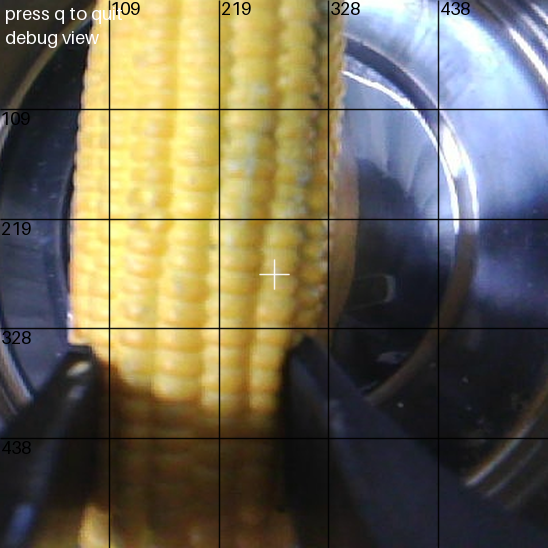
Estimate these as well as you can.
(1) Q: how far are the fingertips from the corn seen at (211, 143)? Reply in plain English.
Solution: From the end effector fingertips to the corn seen at (211, 143) it is 4.6cm.
